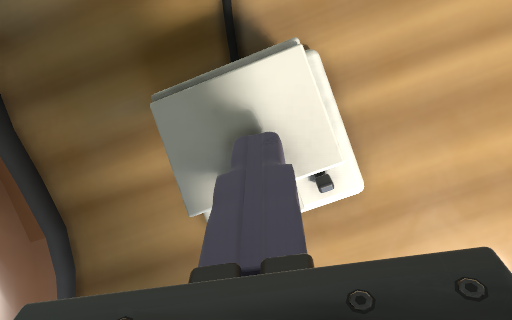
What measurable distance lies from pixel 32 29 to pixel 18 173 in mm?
104

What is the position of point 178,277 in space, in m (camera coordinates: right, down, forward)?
(-0.058, 0.088, 0.255)

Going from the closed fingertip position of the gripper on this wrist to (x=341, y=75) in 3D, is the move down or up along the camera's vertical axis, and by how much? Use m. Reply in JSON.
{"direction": "up", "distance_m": 0.057}

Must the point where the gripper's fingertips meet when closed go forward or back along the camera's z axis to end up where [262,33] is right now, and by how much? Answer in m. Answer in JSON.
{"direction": "forward", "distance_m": 0.077}

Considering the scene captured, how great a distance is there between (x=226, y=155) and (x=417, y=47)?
0.15 metres

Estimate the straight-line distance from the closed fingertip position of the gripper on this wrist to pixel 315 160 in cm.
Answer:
2.6

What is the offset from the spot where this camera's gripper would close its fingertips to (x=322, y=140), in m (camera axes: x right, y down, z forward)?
(0.028, -0.010, 0.004)

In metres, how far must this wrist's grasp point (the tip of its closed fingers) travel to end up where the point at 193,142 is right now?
0.04

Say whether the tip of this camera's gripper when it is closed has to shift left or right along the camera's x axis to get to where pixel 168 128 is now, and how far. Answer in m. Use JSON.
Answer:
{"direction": "left", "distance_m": 0.045}

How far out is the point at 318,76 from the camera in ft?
0.71

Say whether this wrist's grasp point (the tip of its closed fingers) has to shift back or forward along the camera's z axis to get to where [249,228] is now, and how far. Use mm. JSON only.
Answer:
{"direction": "back", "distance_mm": 59}

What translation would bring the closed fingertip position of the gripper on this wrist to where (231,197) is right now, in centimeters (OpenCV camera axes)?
(-1.0, 1.1, -4.6)

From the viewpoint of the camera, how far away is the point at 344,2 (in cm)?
22.4

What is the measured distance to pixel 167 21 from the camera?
0.24m

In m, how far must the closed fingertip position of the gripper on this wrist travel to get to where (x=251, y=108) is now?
0.03

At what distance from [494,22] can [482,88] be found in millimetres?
42

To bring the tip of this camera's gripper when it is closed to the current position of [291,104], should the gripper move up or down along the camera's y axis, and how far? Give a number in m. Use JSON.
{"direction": "up", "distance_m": 0.026}

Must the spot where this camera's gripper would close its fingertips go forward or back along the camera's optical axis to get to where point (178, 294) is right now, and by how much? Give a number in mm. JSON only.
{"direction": "back", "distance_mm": 87}

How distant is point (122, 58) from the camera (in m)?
0.24

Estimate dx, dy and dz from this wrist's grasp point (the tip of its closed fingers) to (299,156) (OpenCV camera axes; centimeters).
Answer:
(1.8, -0.2, 0.6)
